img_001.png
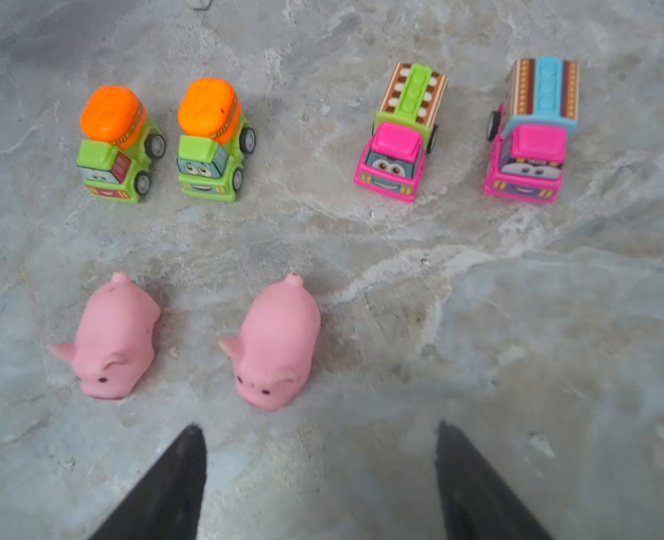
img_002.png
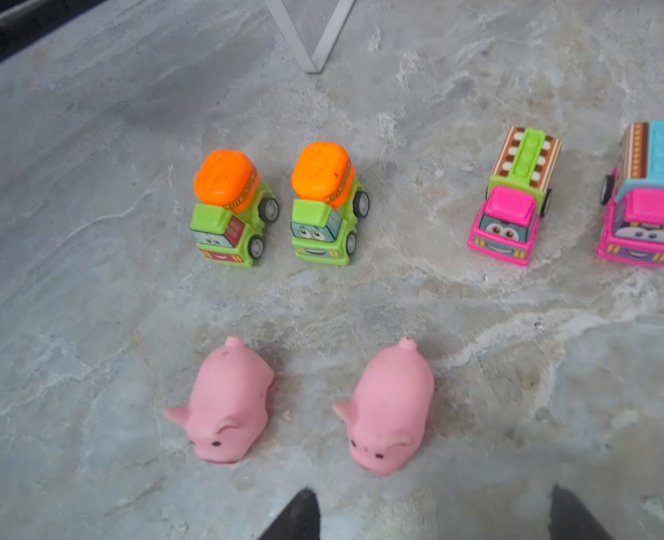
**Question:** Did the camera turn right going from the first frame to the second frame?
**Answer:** no

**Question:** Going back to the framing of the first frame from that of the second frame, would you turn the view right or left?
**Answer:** right

